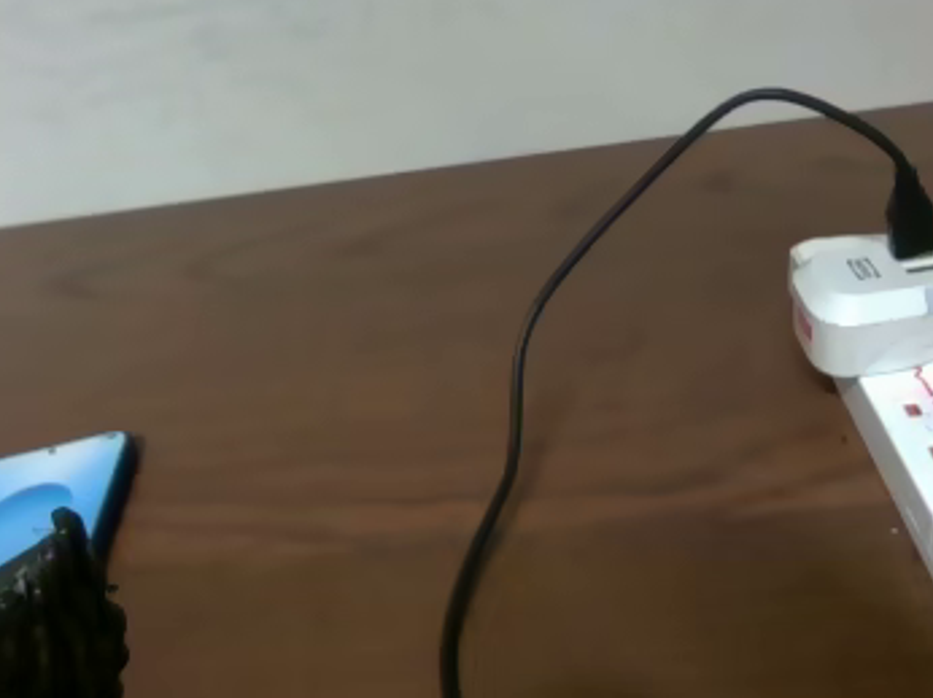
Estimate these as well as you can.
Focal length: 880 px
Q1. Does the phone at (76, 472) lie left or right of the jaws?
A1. Left

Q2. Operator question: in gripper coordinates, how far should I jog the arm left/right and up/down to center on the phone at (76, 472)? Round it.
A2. Left: 19 cm, down: 17 cm

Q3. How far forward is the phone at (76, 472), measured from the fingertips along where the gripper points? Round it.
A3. 24 cm

